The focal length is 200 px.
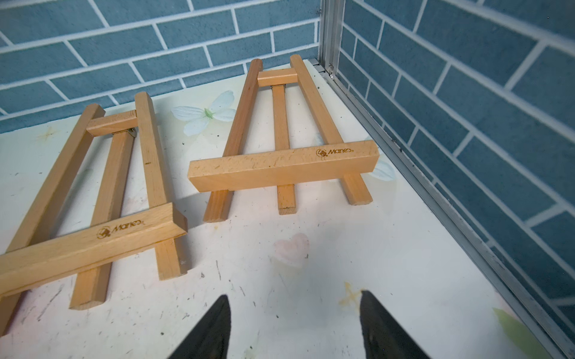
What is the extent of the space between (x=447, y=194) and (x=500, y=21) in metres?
0.181

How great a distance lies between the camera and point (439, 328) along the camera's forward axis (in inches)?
6.54

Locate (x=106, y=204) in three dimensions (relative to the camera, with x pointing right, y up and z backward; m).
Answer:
(-0.209, -0.021, -0.230)

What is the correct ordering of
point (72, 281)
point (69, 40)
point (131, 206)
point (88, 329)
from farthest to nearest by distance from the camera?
point (69, 40) > point (131, 206) > point (72, 281) > point (88, 329)

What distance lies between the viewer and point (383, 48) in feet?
1.024

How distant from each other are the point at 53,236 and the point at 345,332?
12.81 inches

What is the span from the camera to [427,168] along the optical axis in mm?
299

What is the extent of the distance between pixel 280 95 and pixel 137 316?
1.015ft

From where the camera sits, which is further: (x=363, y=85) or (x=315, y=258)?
(x=363, y=85)

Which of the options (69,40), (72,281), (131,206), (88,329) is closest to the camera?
(88,329)

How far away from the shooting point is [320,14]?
1.279ft

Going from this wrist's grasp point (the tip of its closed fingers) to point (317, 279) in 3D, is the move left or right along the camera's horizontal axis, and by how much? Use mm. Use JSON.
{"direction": "right", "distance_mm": 26}

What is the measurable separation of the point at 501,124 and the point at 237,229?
0.922 ft

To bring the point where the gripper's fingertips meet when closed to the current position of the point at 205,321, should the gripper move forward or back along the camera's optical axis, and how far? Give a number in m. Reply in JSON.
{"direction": "back", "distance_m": 0.020}

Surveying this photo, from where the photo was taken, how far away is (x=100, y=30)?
1.008 ft

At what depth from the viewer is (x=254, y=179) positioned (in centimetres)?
21.9

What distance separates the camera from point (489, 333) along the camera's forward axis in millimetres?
164

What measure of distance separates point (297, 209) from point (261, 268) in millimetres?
71

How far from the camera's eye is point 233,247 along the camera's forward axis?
0.690ft

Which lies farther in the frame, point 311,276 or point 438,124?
point 438,124

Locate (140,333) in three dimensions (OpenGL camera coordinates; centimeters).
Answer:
(-12.9, -11.9, -17.3)

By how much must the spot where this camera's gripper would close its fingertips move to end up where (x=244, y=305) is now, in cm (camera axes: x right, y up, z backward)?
(-4.1, -5.0, -8.5)

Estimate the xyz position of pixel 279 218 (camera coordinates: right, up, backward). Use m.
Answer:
(-0.010, -0.035, -0.226)

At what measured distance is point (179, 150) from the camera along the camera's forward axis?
294 mm

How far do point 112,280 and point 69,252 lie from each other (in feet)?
0.165

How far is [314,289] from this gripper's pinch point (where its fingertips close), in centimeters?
10.1

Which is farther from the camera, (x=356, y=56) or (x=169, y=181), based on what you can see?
(x=356, y=56)
